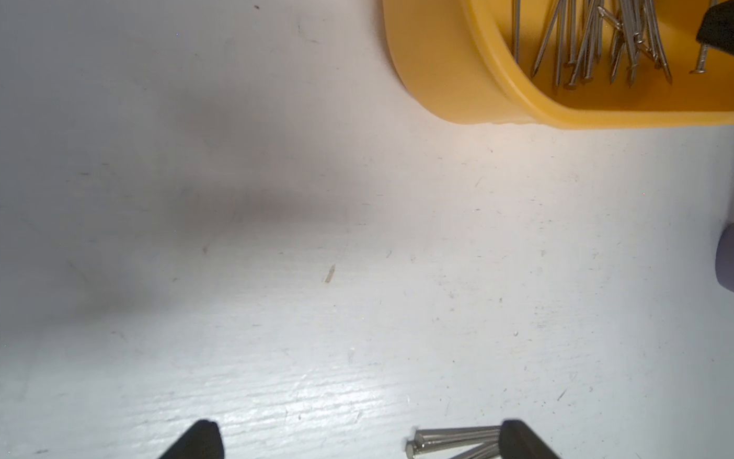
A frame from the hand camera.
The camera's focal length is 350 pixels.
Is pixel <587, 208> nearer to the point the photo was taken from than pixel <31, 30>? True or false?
false

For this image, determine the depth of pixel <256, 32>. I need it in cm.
13.3

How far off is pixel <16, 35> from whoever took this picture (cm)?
10.4

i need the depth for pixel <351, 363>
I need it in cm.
16.2

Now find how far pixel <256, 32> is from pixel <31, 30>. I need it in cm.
6.6

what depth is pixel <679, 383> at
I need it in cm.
31.1

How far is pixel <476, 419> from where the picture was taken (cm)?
20.2

